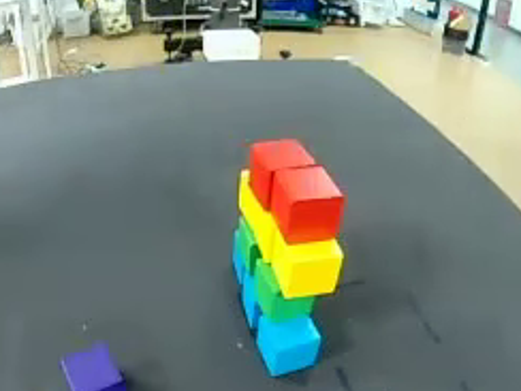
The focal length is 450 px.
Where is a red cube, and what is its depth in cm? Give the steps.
Pixel: (308, 201)
Endpoints: (308, 167), (308, 242)
Apparent size = 242 − 167 = 75 px
Real size ≈ 4.1 cm
Depth = focal length × real size / apparent size = 450 × 4.1 / 75 = 24.6 cm
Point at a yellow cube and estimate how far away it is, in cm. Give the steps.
Pixel: (308, 268)
Endpoints: (302, 295), (308, 244)
Apparent size = √((308 − 302)² + (295 − 244)²) = 51 px
Real size ≈ 2.9 cm
Depth = focal length × real size / apparent size = 450 × 2.9 / 51 = 25.6 cm
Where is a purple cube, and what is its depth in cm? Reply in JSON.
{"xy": [95, 379], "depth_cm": 24.1}
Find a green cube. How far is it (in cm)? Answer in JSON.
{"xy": [274, 304], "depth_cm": 26.6}
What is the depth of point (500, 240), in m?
0.397
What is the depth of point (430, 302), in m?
0.334
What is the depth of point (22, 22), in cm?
218.8
